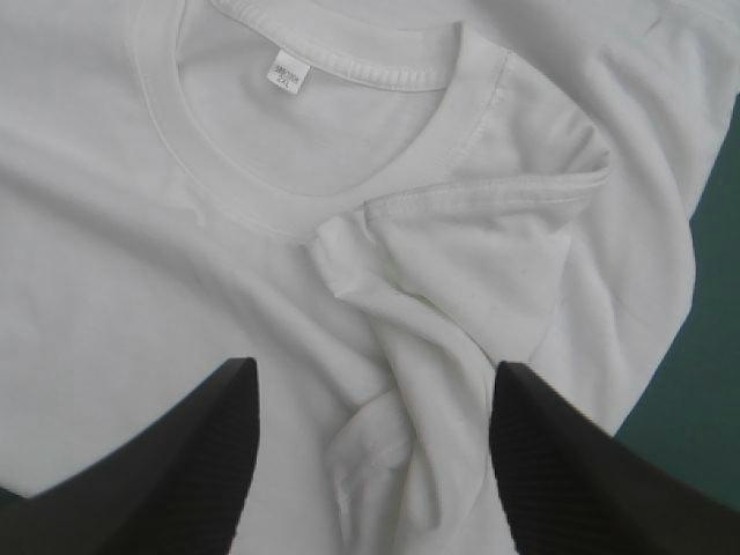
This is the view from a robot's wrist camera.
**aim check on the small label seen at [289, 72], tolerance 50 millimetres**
No

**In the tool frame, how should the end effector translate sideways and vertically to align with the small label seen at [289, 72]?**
Left by 39 millimetres, up by 56 millimetres

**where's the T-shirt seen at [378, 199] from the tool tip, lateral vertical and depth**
Right by 3 millimetres, up by 6 millimetres, forward by 139 millimetres

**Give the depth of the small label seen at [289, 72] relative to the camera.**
About 270 millimetres

